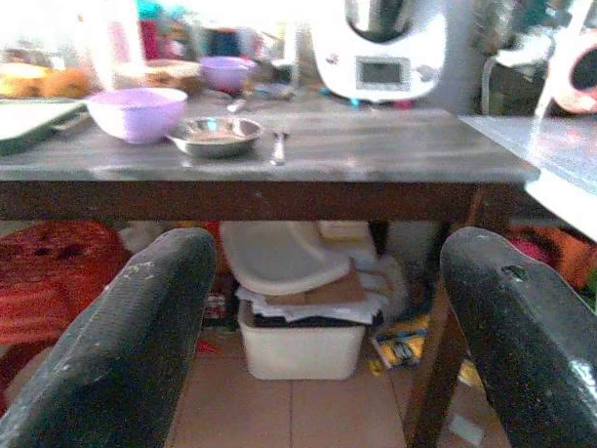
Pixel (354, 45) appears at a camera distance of 33.8 in.
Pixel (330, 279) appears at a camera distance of 39.3 in.
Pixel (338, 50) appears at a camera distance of 33.8 in.
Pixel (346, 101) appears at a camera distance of 34.7 in.
